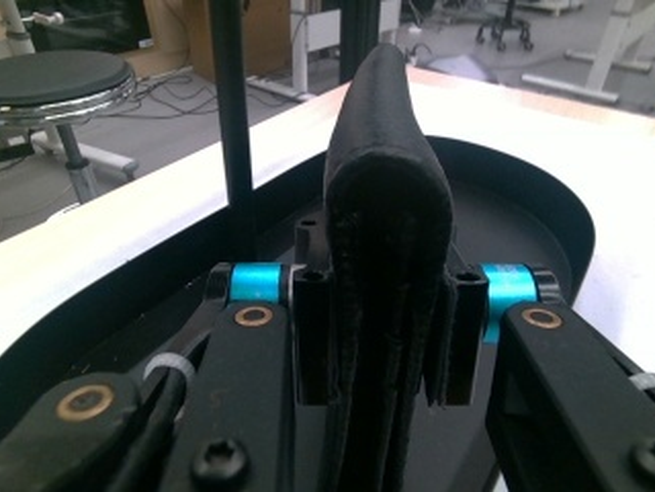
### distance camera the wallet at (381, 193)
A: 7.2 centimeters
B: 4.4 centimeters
A: 7.2 centimeters

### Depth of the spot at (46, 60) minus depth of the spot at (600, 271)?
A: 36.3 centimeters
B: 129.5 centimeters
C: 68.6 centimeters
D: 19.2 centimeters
C: 68.6 centimeters

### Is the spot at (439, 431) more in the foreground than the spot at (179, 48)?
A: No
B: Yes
B: Yes

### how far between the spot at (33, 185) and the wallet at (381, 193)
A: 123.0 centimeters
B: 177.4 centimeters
B: 177.4 centimeters

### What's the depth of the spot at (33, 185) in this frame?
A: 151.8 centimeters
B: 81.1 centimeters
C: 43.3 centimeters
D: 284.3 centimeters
A: 151.8 centimeters

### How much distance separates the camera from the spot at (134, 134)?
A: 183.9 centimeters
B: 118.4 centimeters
A: 183.9 centimeters

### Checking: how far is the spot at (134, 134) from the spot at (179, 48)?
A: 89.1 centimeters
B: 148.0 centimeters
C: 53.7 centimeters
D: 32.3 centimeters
A: 89.1 centimeters

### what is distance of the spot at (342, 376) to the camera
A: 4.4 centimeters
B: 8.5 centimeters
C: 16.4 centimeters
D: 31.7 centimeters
B: 8.5 centimeters

